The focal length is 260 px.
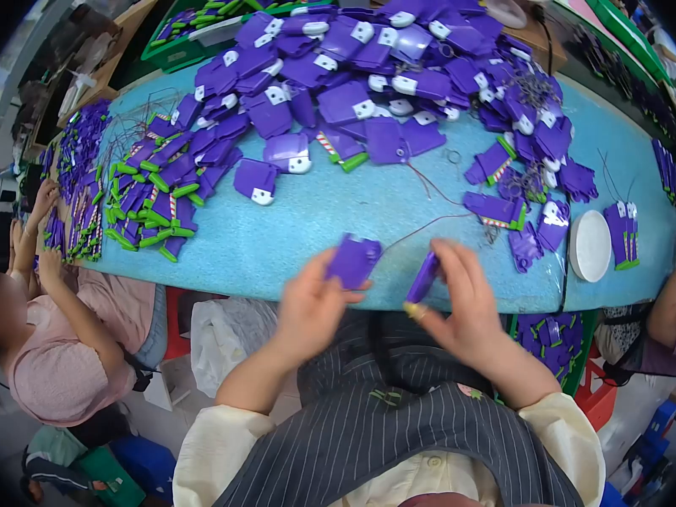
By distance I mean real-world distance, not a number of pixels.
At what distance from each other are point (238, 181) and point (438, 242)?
0.833 feet

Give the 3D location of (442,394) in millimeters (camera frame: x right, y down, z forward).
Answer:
(107, 145, 222)

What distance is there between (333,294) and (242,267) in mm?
145

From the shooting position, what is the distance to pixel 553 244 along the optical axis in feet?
0.90

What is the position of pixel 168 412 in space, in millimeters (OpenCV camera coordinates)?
(-923, 859, 979)

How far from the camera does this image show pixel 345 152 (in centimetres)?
30.2

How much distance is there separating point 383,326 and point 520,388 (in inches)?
9.13

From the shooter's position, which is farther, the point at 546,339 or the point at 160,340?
the point at 160,340

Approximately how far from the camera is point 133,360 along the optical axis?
0.51 metres

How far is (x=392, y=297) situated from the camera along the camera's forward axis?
31.2 centimetres

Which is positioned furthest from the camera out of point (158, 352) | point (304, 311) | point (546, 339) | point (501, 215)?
point (158, 352)

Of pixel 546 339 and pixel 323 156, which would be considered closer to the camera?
pixel 323 156

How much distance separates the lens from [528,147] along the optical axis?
10.24 inches

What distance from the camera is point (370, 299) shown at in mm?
309

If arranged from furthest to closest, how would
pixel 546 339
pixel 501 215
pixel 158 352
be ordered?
pixel 158 352, pixel 546 339, pixel 501 215

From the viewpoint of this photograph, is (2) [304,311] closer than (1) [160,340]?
Yes

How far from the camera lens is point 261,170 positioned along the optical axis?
301 mm

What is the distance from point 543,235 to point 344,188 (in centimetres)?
28.5

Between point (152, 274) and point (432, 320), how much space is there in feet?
1.42

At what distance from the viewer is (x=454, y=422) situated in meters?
0.19

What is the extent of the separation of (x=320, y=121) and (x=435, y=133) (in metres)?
0.15

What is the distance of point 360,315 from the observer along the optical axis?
0.45 meters

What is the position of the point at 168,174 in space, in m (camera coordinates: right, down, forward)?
(-0.226, -0.106, 0.281)
